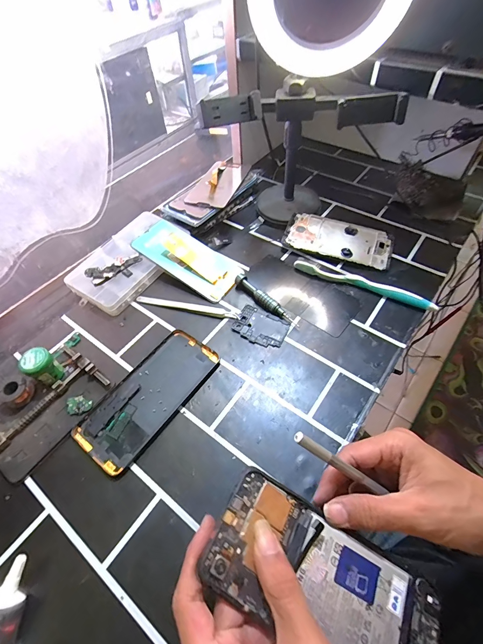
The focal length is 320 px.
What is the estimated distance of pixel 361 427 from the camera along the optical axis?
0.319 m

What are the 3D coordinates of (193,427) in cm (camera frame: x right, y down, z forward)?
(-5.1, 11.0, 33.1)

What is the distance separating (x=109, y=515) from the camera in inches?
11.35

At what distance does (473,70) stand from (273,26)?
0.212m

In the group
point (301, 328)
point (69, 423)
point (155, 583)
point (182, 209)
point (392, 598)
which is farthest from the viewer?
point (182, 209)

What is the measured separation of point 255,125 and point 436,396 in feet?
3.594

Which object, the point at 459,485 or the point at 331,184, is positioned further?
the point at 331,184

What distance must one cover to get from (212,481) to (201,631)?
5.12 inches

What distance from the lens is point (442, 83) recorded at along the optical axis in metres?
0.335

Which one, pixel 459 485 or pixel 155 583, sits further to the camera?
pixel 155 583

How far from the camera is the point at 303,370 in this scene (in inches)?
14.16

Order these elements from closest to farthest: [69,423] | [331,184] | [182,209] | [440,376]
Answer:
[69,423] < [182,209] < [331,184] < [440,376]

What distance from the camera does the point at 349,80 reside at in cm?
39.2

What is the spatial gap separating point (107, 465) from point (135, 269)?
25.6cm

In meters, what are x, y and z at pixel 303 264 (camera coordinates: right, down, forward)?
(0.086, -0.080, 0.442)

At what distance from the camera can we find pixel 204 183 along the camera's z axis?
52.8 centimetres

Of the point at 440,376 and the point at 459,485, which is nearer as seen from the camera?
the point at 459,485

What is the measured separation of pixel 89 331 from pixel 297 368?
27.0 cm

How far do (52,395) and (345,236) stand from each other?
437 millimetres

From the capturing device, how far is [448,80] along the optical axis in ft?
1.083

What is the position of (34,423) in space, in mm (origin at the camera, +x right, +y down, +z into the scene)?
(-219, 107, 335)

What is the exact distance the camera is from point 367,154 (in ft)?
1.967

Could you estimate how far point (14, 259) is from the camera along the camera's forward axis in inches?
15.76
